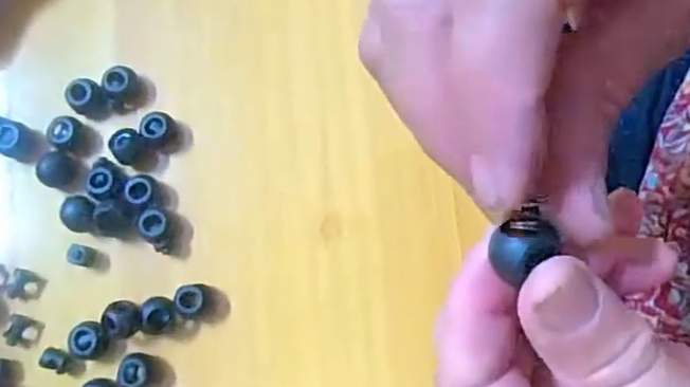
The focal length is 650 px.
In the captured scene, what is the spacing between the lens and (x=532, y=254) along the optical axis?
138 millimetres

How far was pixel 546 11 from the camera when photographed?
107 mm

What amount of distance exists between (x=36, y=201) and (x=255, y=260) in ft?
0.330

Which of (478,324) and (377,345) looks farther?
(377,345)

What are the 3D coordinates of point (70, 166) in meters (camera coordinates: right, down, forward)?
(-0.120, -0.012, 0.285)

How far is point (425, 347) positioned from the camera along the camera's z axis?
0.275 m

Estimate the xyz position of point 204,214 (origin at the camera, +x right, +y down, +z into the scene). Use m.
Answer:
(-0.061, 0.009, 0.284)

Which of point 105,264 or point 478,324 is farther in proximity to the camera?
point 105,264

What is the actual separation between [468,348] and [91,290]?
0.617ft

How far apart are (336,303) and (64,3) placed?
197 mm

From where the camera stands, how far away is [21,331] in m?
0.273

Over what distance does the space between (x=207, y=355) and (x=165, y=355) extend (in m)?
0.018

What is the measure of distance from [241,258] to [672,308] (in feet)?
0.662

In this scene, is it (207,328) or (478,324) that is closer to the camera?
(478,324)

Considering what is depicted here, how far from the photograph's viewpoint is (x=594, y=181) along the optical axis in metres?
0.133

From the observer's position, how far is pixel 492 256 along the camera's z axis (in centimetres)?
14.5

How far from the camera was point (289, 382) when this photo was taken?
0.894 ft

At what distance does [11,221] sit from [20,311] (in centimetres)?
4.0

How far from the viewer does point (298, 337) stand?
27.5 cm

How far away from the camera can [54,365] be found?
10.54 inches

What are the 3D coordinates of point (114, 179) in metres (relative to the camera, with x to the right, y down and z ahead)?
(-0.098, -0.006, 0.277)
